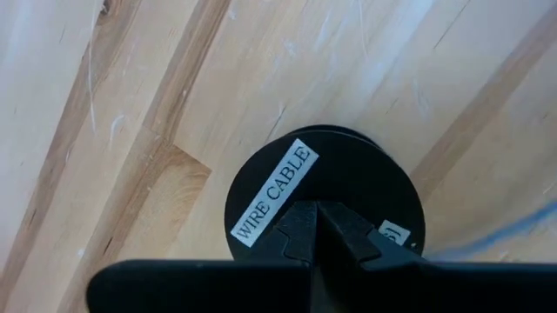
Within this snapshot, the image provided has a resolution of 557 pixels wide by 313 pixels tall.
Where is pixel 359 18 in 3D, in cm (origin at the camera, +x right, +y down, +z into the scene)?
(3.3, -5.9, 11.7)

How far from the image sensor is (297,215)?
0.081m

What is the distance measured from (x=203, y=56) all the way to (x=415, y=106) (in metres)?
0.096

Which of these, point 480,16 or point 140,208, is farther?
point 140,208

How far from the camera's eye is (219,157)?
133mm

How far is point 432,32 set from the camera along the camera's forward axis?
0.369 ft

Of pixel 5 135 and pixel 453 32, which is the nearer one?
pixel 453 32

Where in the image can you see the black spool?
(326, 188)

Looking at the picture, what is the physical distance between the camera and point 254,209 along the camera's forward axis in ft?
0.336

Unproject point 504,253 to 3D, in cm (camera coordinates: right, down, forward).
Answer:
(9.4, 4.0, 11.7)

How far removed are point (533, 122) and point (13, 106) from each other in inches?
9.73

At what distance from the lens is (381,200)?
9.7 centimetres

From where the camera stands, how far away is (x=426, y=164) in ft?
0.387

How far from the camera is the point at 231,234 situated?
0.106 m

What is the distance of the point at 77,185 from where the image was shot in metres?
0.148

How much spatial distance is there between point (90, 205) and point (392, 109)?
0.158 m

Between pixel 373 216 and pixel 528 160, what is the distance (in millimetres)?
71
